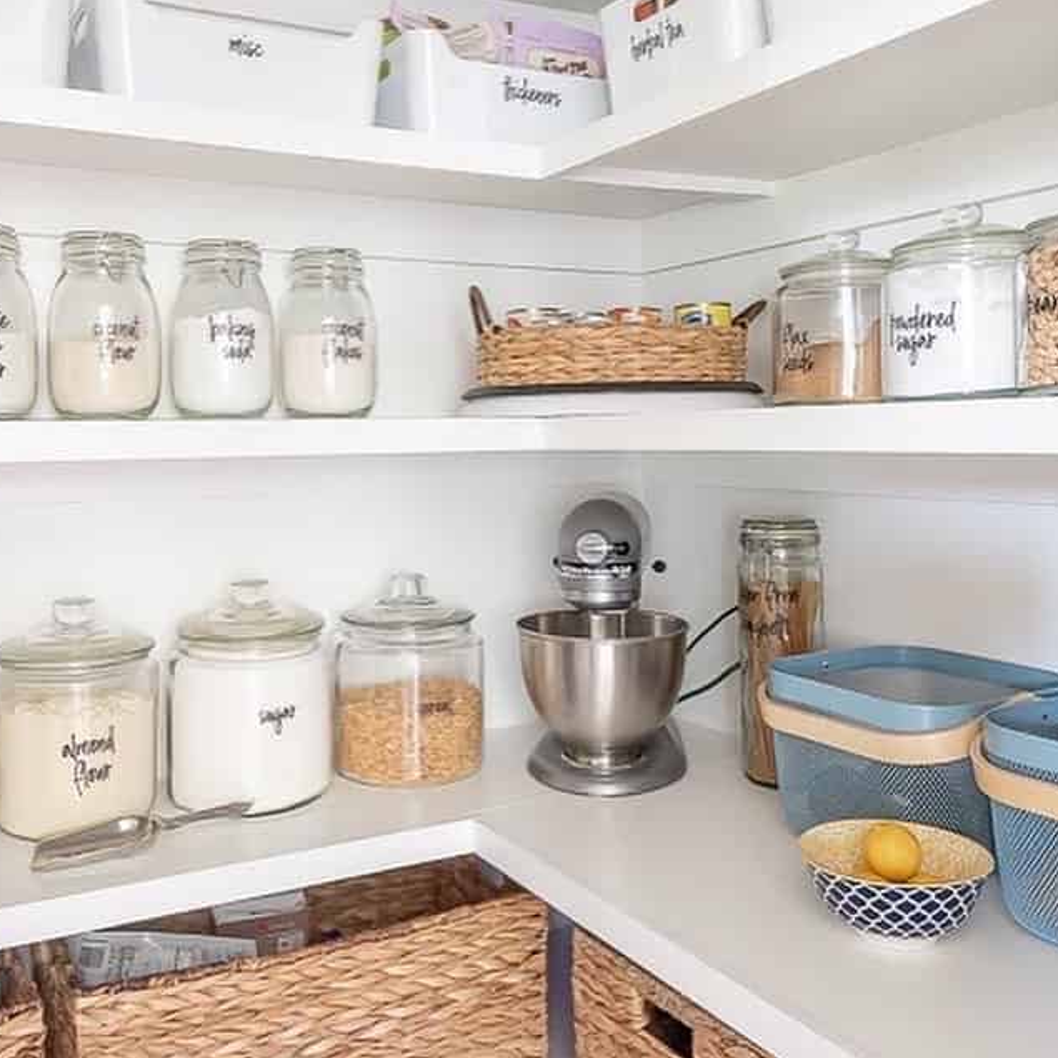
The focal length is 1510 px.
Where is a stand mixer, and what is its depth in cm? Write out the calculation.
Pixel: (603, 662)
Edge pixels: (597, 499), (607, 795)
Apparent span = √((607 - 597)² + (795 - 499)²) = 296 px
True span ≈ 33.1 cm
Depth = focal length · true span / apparent span = 1510 · 33.1 / 296 = 168.9 cm
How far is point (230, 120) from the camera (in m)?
1.530
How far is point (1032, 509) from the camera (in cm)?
151.2
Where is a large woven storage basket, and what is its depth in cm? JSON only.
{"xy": [299, 1035], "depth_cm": 146.3}
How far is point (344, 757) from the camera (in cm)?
170.3
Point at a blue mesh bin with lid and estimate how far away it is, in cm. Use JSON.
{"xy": [888, 733], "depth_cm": 137.6}
